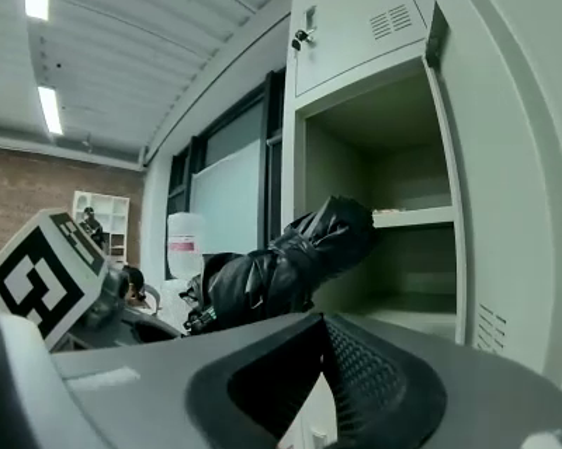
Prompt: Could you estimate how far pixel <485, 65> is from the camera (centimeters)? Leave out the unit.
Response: 8.2

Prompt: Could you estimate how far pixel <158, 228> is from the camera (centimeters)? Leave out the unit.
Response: 327.6

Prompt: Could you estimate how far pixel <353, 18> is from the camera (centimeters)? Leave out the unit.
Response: 27.0

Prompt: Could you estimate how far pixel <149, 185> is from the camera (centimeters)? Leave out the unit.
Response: 342.1

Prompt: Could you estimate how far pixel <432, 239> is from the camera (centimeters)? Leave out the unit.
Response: 50.3

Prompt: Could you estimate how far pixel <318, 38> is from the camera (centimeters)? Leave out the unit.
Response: 33.0

